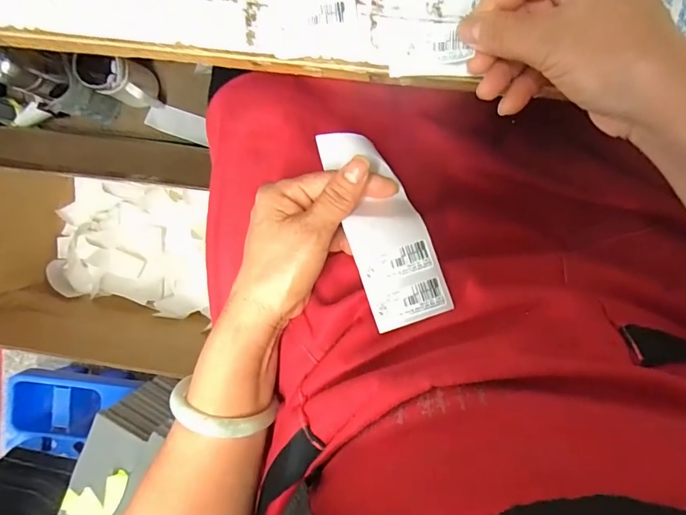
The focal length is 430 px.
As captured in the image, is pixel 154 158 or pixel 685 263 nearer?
pixel 685 263

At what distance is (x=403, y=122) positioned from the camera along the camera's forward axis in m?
0.418

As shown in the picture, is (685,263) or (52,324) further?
(52,324)

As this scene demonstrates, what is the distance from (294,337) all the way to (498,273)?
0.496 feet

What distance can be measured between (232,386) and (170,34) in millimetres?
228

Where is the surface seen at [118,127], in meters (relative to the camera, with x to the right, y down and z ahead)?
(-0.443, -0.259, 0.918)

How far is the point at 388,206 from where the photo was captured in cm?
29.8

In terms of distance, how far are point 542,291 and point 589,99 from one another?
11.1 centimetres

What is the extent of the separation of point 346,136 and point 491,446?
8.89 inches

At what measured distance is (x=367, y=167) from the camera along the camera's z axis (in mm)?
276

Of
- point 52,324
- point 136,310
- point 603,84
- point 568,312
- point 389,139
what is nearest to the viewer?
point 603,84

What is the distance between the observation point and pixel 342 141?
12.53 inches

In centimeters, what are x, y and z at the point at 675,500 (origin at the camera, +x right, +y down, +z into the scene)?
(13.7, 10.0, 16.5)

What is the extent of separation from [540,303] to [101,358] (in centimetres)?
109.5

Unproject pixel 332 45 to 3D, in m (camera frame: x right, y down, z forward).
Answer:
(-0.006, -0.135, 0.278)

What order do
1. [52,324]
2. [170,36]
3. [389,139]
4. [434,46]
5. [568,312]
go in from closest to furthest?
[568,312]
[434,46]
[170,36]
[389,139]
[52,324]

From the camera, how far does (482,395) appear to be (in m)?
0.218

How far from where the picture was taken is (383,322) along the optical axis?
27.9 cm

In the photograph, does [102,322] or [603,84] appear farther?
[102,322]

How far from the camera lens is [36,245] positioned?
1005 mm

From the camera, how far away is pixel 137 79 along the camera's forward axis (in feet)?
2.737

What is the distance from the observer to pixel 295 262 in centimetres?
26.9

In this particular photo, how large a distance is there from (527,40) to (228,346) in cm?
24.5
